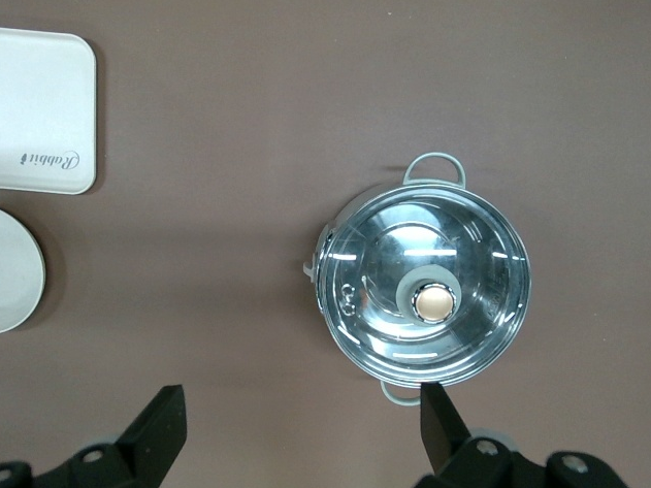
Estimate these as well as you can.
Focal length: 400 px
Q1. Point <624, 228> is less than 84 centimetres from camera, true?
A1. yes

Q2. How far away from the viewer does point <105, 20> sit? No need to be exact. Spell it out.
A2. fifty-six centimetres

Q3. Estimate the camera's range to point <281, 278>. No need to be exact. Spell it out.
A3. sixty centimetres

